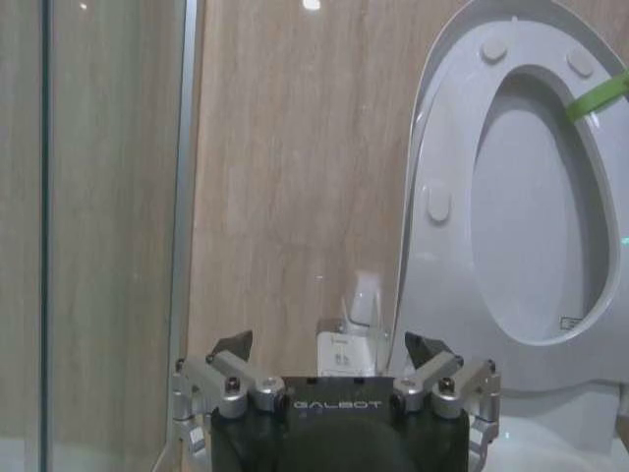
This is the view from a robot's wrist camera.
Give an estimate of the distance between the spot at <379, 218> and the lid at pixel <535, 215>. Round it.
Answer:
approx. 34 cm
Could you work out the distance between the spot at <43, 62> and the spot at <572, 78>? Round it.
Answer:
approx. 70 cm
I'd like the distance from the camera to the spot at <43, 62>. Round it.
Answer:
approx. 36 cm
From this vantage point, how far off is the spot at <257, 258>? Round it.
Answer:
approx. 79 cm
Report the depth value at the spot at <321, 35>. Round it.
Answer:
approx. 73 cm
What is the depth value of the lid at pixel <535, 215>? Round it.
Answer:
approx. 50 cm
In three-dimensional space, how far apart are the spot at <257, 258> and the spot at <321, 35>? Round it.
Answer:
approx. 42 cm
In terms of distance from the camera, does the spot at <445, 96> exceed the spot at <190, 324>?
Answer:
no
